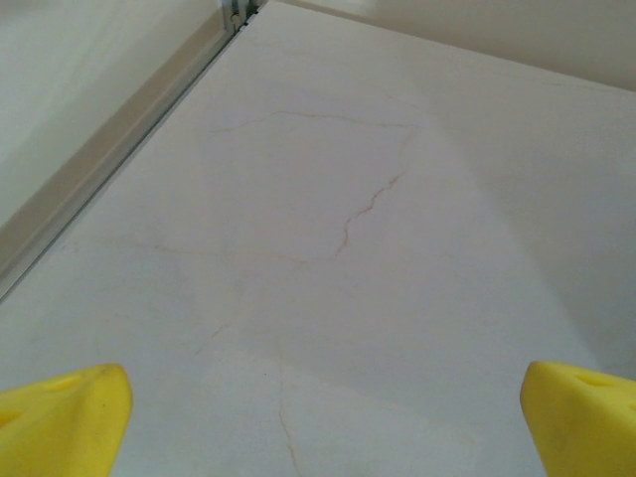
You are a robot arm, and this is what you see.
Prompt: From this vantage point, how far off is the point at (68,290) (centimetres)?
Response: 25

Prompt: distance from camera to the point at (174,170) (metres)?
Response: 0.31

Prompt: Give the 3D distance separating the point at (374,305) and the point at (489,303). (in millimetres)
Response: 79

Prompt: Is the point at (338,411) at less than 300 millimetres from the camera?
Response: Yes

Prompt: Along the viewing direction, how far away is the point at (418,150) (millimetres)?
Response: 340

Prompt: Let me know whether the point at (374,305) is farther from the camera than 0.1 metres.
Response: Yes

